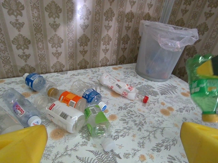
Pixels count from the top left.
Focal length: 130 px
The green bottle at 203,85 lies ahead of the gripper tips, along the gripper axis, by 19.3 cm.
